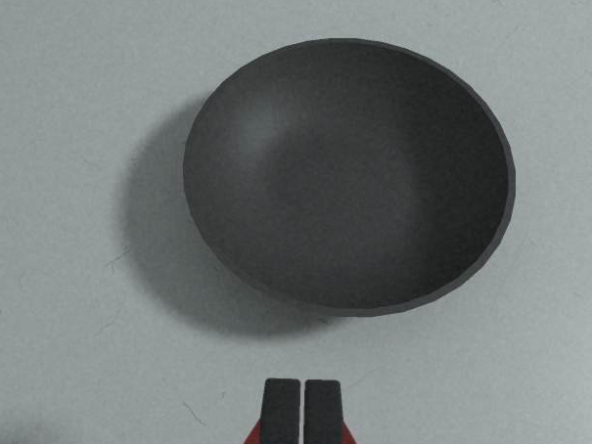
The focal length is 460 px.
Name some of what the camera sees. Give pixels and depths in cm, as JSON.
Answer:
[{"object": "bowl", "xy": [349, 177], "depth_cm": 21.8}]

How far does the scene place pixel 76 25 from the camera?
0.271 metres

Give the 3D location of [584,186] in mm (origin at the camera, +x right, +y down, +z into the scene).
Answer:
(139, -17, 219)

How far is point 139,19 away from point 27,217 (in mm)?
136

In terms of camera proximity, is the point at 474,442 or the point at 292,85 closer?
the point at 474,442

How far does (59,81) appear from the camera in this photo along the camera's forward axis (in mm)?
252

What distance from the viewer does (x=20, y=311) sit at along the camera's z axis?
0.638 feet

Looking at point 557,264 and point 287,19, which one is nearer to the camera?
point 557,264

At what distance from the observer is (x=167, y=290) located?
0.198 meters

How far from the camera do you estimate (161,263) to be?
203mm

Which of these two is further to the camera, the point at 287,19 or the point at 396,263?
the point at 287,19

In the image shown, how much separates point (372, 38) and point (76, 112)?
16.7 cm

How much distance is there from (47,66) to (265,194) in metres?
0.150

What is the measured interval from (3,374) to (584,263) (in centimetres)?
24.7

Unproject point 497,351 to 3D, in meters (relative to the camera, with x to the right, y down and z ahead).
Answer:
(0.081, 0.052, 0.185)

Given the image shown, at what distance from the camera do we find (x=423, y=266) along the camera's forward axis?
187mm

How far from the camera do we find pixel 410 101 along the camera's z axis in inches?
8.78

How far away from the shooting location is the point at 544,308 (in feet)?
0.631
